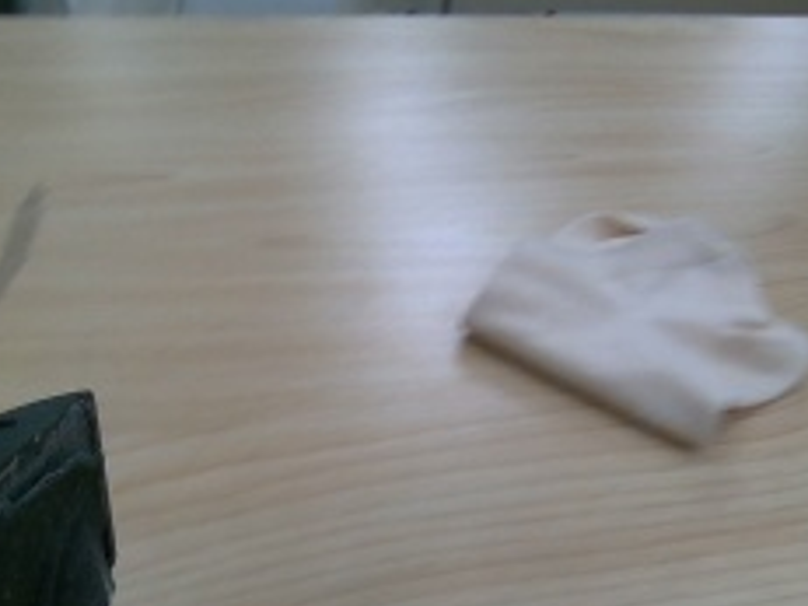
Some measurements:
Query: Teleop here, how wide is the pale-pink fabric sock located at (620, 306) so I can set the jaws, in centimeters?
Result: Just about 9.3cm.
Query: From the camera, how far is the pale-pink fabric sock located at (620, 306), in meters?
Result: Estimated at 0.239m.
